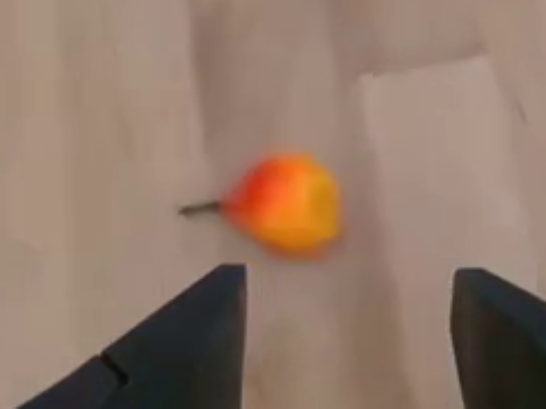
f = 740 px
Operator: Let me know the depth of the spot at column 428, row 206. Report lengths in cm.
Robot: 22.5 centimetres.
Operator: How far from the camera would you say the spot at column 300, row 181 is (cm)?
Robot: 20.4 centimetres.
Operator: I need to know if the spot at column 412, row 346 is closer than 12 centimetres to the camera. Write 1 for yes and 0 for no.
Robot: 0
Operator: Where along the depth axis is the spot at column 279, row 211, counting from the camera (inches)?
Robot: 8.0 inches.
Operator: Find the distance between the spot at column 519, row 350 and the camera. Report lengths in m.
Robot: 0.081 metres.
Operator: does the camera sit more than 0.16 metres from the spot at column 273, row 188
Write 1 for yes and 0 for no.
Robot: 1
